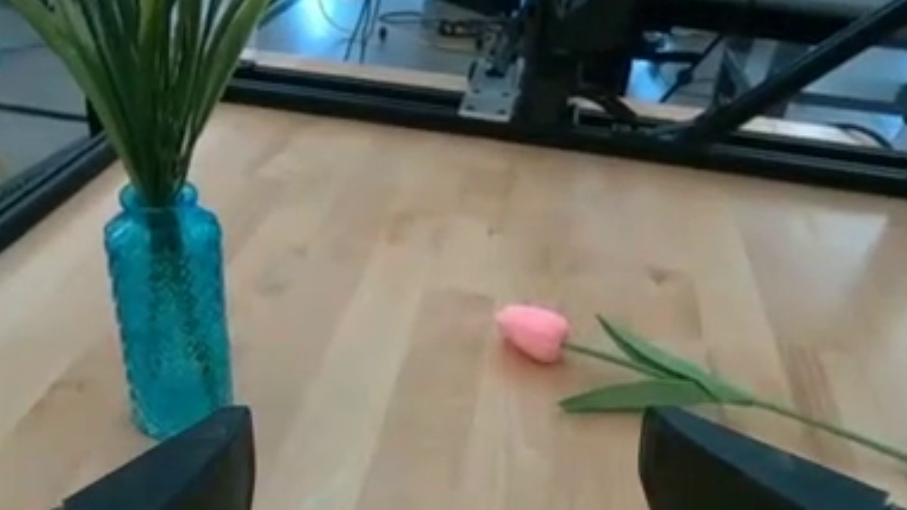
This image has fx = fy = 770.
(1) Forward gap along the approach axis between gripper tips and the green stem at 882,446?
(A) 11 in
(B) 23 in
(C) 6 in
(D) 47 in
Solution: (A)
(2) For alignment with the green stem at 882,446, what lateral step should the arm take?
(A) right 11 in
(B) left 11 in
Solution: (A)
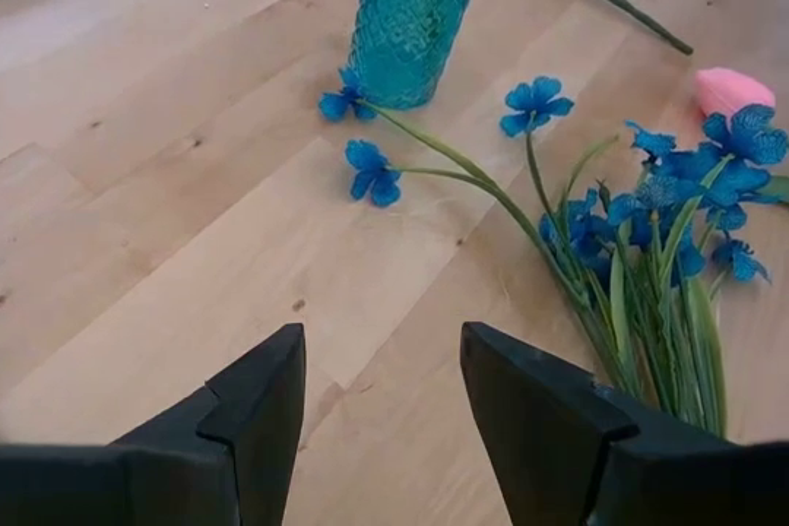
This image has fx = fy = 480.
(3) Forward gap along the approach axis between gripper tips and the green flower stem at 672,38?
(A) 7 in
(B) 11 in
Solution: (B)
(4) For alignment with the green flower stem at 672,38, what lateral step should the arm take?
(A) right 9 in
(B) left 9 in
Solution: (A)
